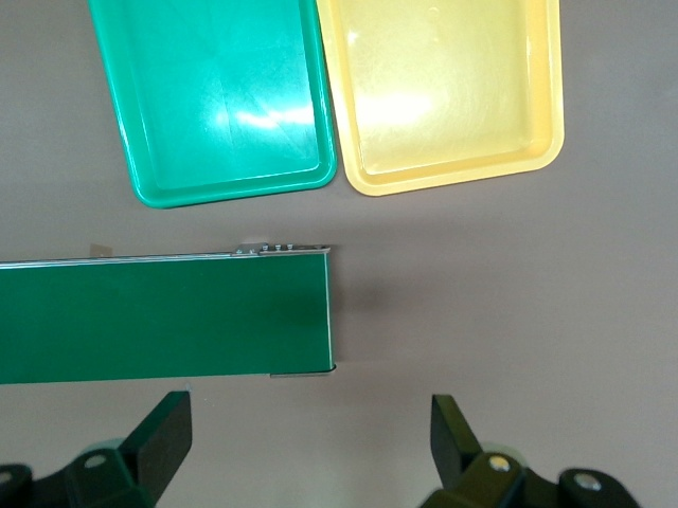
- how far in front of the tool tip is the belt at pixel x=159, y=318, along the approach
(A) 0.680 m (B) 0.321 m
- B
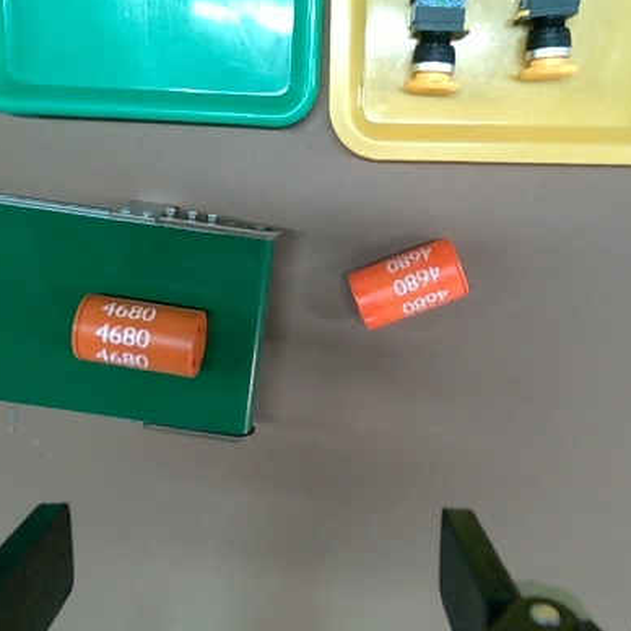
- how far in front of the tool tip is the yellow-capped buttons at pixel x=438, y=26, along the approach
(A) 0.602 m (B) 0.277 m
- B
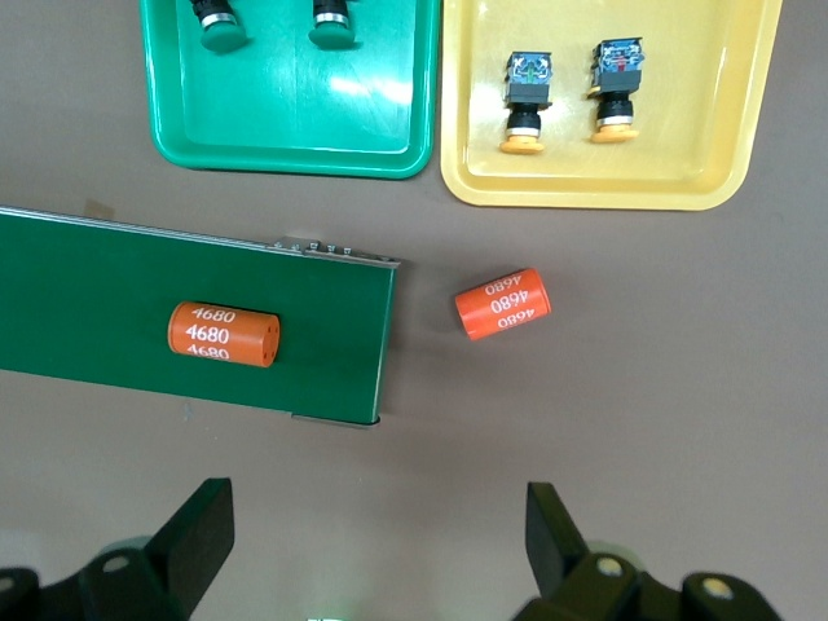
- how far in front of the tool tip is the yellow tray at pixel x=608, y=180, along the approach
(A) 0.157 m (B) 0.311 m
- B
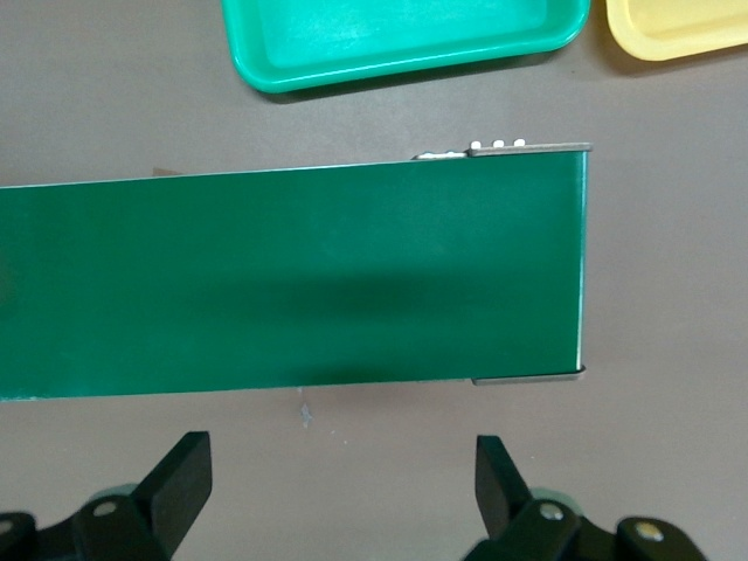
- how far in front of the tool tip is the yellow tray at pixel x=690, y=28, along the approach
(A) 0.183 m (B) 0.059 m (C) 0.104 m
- A
